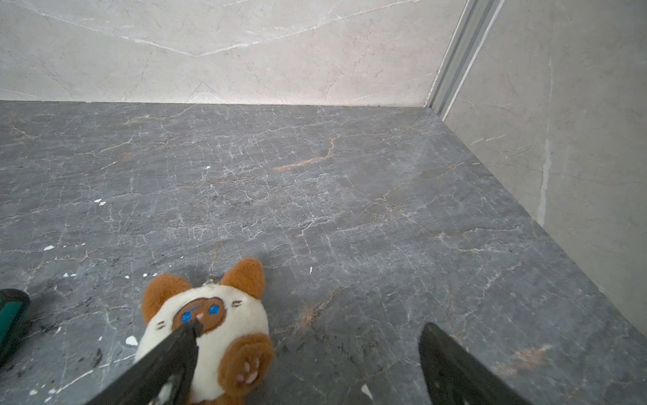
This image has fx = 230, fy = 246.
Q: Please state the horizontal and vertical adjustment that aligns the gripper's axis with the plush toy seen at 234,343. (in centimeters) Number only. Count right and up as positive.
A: [-4.5, -3.2]
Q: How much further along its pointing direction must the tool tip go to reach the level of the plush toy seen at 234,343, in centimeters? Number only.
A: 1.6
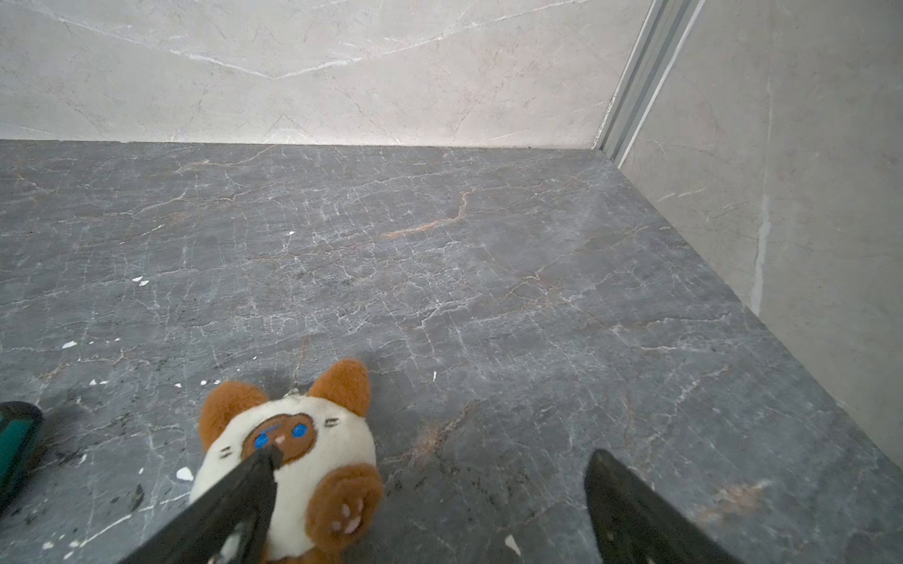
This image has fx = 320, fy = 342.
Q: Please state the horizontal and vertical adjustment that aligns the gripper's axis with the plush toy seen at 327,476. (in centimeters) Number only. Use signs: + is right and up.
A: [-4.6, -3.3]
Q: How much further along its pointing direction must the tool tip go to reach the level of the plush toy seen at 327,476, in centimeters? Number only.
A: 1.7
